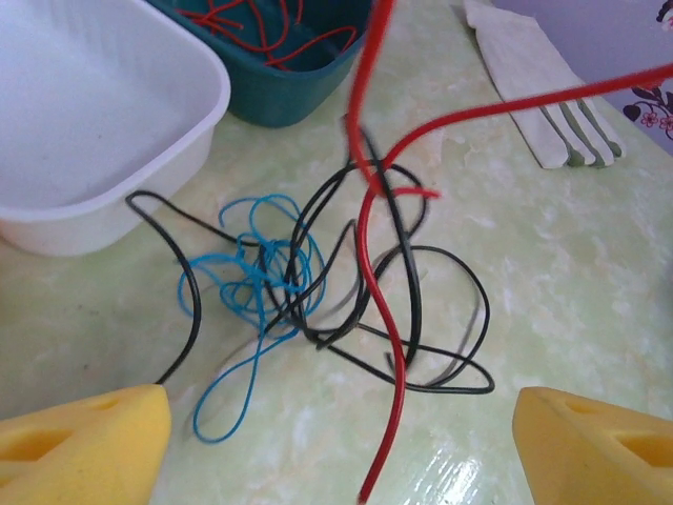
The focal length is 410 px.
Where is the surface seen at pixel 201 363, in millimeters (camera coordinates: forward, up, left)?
(236, -64, 77)

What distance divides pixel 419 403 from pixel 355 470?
5.8 centimetres

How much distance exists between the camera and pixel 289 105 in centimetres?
30.5

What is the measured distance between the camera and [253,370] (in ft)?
0.792

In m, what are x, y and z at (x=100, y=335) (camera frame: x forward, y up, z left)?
(0.227, -0.046, 0.131)

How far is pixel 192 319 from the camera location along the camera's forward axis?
0.806 ft

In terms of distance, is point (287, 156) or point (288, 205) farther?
point (287, 156)

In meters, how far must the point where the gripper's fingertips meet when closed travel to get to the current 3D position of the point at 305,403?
0.161

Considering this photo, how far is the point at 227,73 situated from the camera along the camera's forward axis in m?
0.283

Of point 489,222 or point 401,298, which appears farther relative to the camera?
point 489,222

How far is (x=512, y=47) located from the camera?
49.6cm

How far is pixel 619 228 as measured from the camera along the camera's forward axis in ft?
1.347

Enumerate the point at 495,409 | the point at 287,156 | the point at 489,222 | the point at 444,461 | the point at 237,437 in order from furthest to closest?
the point at 489,222, the point at 287,156, the point at 495,409, the point at 444,461, the point at 237,437

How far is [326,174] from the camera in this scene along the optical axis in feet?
1.080

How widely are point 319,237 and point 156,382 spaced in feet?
0.463

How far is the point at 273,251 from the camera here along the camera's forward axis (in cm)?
27.3

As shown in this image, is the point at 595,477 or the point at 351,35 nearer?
the point at 595,477

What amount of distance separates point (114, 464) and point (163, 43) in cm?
27.6

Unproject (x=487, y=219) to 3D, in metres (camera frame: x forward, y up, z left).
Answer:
(0.361, 0.029, -0.132)

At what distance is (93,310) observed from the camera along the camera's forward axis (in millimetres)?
231

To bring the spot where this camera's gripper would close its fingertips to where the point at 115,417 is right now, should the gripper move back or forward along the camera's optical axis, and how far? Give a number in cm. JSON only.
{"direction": "back", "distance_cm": 2.0}

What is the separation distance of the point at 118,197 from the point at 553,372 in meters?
0.311

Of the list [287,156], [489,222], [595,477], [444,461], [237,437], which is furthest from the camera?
[489,222]

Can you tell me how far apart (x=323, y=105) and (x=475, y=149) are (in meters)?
0.154

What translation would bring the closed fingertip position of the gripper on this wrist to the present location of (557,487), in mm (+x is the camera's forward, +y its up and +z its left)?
(-18, -15, -41)

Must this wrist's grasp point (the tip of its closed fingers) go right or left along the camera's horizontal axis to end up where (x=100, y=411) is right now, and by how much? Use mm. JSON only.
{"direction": "left", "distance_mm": 45}

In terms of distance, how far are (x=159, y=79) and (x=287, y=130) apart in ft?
0.330
